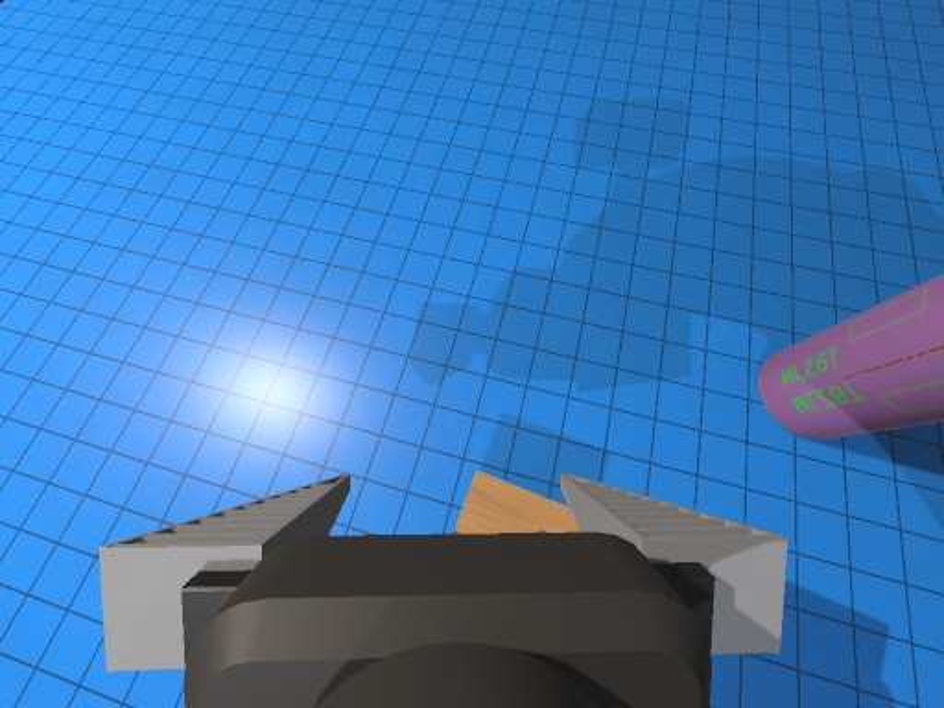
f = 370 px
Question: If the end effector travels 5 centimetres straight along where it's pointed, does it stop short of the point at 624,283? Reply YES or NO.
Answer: YES.

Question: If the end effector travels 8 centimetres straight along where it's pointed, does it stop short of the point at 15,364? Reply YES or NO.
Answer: YES.

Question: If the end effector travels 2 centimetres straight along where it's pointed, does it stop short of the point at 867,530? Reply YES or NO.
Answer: YES.

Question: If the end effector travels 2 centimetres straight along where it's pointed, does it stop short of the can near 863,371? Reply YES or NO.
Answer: NO.

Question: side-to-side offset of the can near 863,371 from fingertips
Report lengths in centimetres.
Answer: Just about 17.1 centimetres to the right.

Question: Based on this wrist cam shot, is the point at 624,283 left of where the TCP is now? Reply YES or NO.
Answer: NO.

